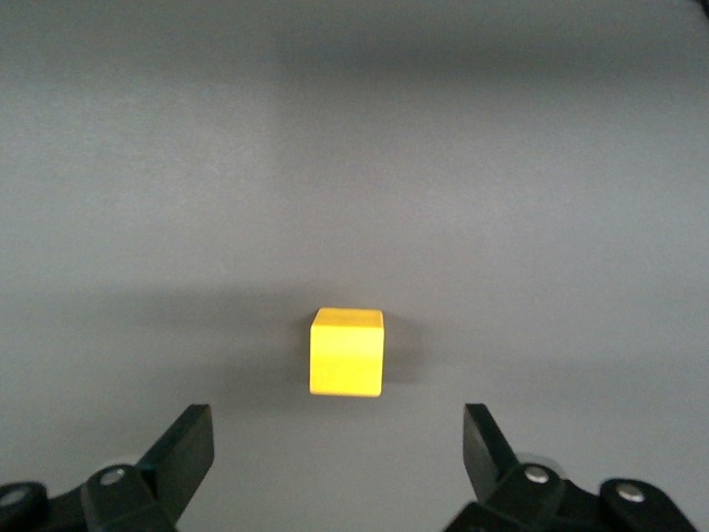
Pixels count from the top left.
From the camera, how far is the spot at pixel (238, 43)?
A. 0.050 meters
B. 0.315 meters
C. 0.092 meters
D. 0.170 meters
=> B. 0.315 meters
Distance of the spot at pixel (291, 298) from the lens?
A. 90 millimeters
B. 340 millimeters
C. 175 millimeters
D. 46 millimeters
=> B. 340 millimeters
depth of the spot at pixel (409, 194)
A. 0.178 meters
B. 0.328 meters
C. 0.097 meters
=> B. 0.328 meters
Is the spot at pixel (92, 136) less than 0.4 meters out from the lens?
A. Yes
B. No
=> A. Yes
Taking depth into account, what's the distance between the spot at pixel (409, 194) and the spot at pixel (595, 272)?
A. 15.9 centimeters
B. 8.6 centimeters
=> A. 15.9 centimeters
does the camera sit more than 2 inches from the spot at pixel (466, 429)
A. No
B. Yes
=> B. Yes
